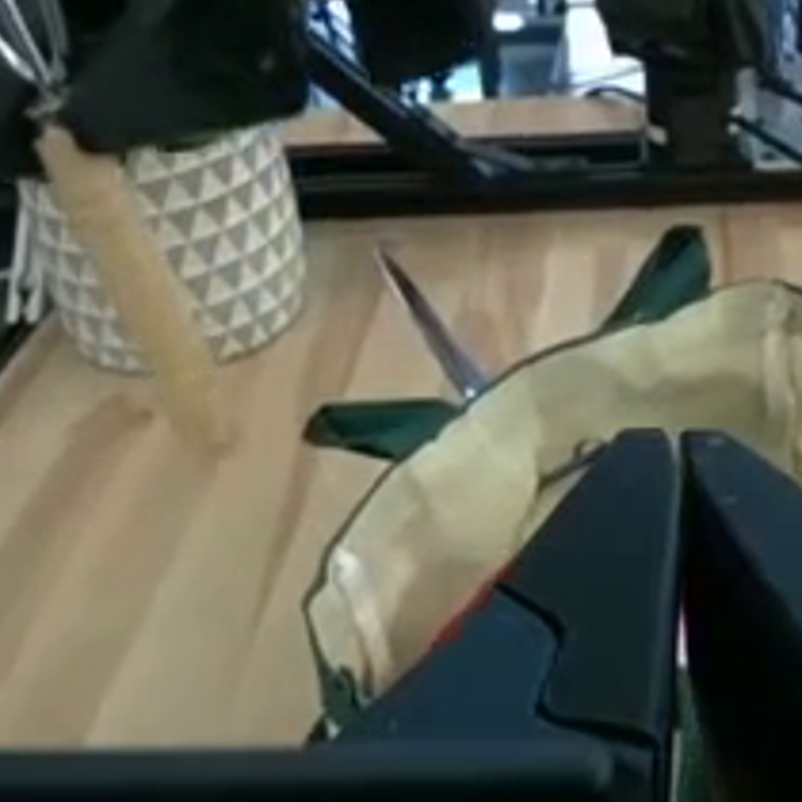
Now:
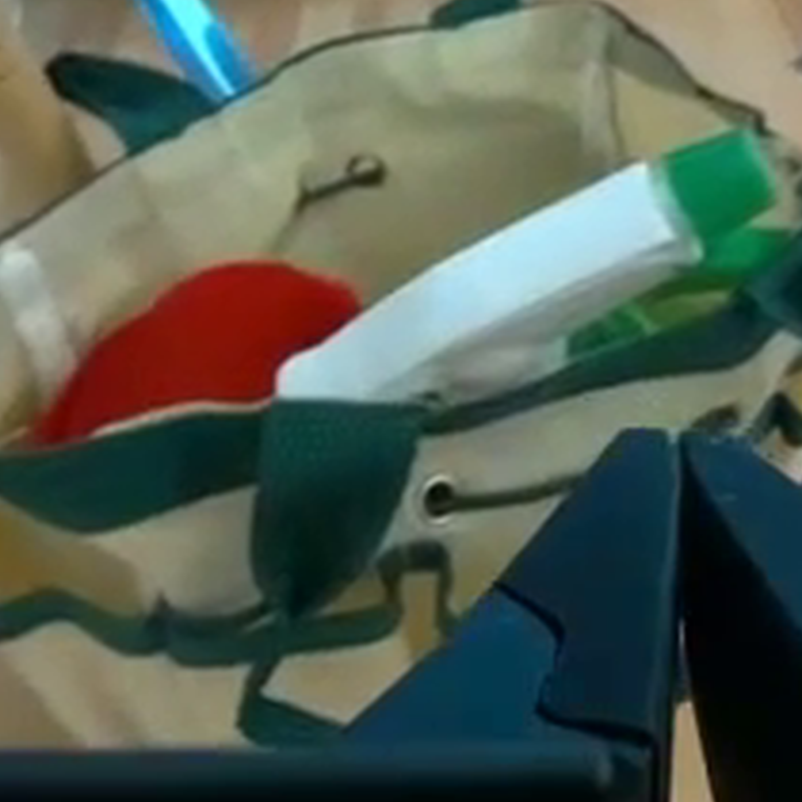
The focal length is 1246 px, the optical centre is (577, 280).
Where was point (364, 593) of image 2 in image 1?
hidden
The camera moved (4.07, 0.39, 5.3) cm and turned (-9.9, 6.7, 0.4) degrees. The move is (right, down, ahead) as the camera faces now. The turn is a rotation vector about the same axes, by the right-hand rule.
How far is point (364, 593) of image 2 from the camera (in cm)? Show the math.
Match in image 1: hidden, so can't triangulate
Estimated depth ≈ 19.7 cm
